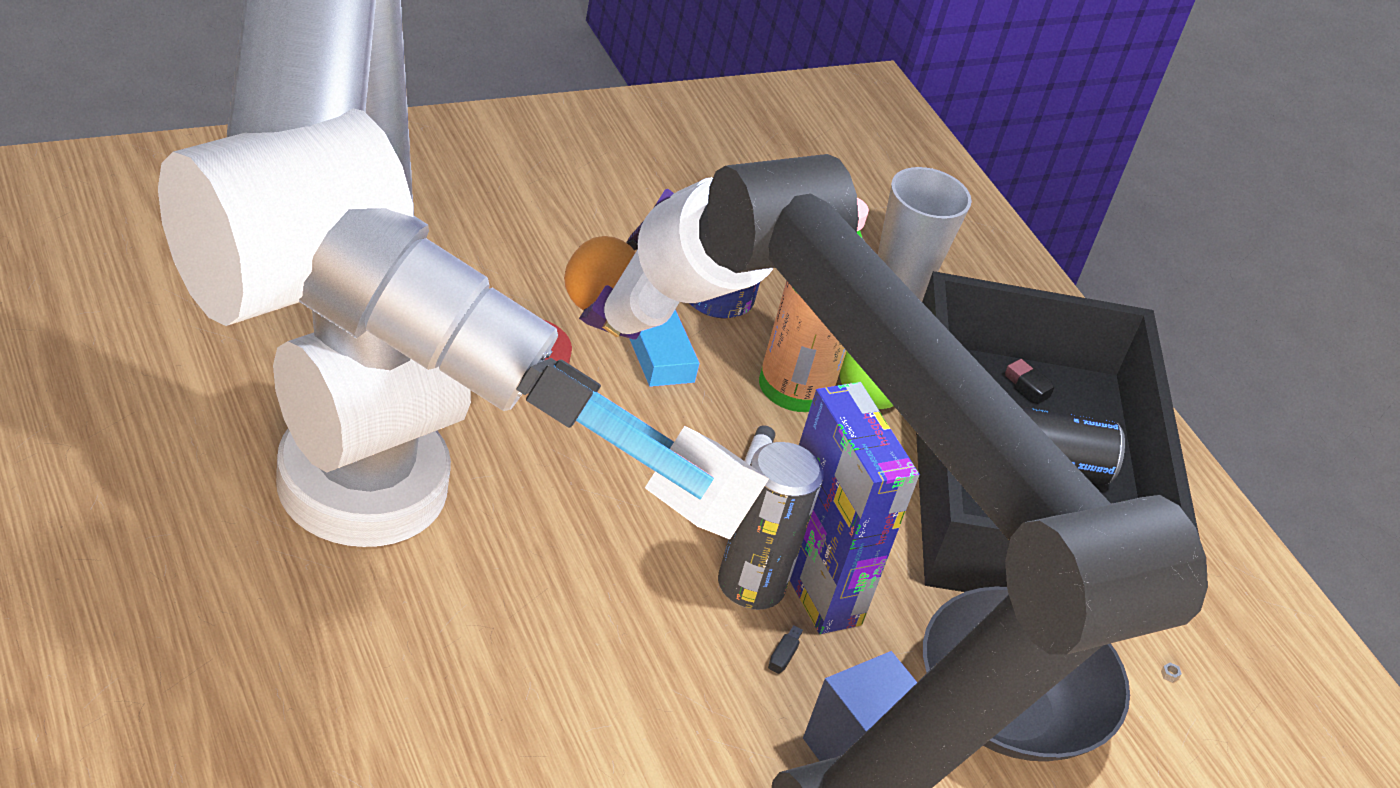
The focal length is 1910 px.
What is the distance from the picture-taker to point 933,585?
4.895 ft

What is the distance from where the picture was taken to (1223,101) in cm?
329.2

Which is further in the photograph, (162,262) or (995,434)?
(162,262)

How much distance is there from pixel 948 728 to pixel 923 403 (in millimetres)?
179

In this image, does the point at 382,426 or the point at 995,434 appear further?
the point at 382,426

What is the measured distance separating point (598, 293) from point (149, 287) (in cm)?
41.7

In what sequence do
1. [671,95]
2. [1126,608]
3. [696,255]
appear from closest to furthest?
[1126,608] → [696,255] → [671,95]

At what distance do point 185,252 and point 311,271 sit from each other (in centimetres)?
8.0

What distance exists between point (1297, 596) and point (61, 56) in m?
1.97

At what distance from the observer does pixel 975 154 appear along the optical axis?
2.38m

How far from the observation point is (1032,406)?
1.67m

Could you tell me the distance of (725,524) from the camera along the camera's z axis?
42.27 inches

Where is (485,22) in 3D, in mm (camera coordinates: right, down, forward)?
(-341, -591, 3043)

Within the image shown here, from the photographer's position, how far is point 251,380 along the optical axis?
1.52 metres

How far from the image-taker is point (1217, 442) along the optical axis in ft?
8.63

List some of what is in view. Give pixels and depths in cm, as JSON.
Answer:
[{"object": "block", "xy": [666, 354], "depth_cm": 159.7}, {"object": "cube", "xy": [721, 493], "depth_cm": 105.2}]

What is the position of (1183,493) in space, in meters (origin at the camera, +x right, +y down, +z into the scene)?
(0.383, 0.079, 1.514)

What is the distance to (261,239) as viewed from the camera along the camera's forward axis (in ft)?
3.32
